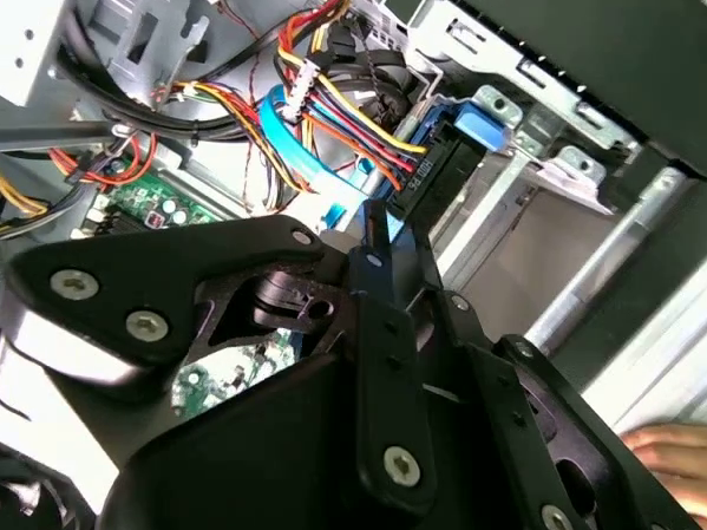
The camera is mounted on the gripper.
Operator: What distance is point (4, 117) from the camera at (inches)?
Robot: The range from the camera to point (4, 117) is 8.2 in.
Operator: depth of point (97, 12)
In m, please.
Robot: The estimated depth of point (97, 12) from the camera is 0.295 m.
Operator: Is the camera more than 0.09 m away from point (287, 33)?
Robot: Yes.
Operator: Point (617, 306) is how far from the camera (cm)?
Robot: From the lens, point (617, 306) is about 15.8 cm away.
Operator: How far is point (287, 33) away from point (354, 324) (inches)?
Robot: Point (287, 33) and point (354, 324) are 4.9 in apart.
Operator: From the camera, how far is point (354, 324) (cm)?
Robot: Point (354, 324) lies at roughly 9.2 cm from the camera.
